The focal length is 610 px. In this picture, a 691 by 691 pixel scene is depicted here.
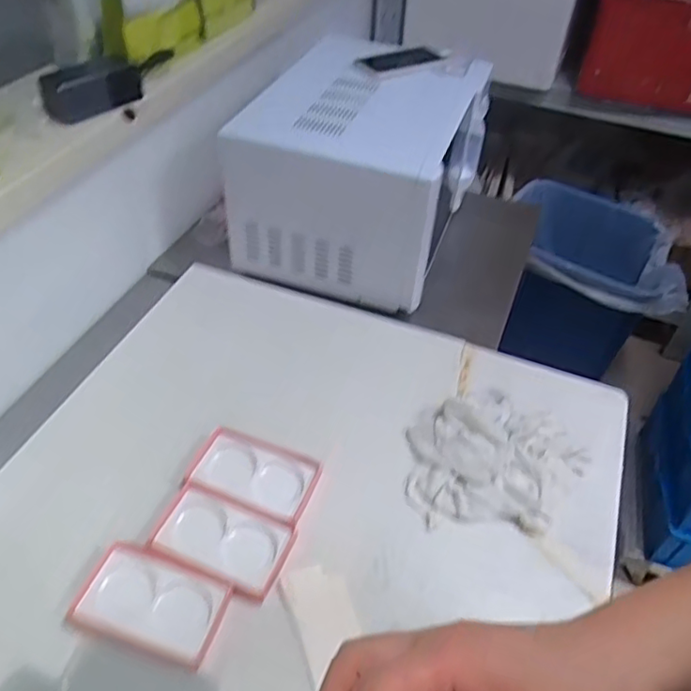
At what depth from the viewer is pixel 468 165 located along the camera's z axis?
106.3 centimetres

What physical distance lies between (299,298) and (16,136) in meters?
0.434

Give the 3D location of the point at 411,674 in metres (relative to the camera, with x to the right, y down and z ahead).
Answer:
(0.030, 0.149, 0.274)

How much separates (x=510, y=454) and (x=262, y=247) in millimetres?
489

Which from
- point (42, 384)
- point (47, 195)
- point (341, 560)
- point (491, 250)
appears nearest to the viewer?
point (341, 560)

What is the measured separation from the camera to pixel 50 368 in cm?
94.0

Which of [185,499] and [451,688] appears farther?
[185,499]

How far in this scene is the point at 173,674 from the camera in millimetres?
577

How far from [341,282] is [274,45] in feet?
1.795

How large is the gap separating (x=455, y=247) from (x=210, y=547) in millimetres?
916

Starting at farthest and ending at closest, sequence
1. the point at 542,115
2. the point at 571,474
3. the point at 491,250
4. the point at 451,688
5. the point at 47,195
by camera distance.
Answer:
1. the point at 542,115
2. the point at 491,250
3. the point at 47,195
4. the point at 571,474
5. the point at 451,688

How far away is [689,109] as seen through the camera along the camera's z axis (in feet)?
4.560

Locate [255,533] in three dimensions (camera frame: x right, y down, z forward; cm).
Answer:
(-10.0, 20.9, 67.4)

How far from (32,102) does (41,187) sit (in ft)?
0.346

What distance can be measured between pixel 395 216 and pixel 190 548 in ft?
1.633

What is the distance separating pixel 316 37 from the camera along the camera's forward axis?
1.250 m

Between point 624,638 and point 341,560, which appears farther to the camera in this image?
point 341,560

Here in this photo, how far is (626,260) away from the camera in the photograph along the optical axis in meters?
1.610

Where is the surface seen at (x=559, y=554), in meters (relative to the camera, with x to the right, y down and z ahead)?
(0.240, 0.235, 0.682)

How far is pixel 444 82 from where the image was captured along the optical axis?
1.013 meters

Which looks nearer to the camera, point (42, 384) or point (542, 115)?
point (42, 384)

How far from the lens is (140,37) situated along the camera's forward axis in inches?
33.00

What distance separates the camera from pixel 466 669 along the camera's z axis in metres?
0.274
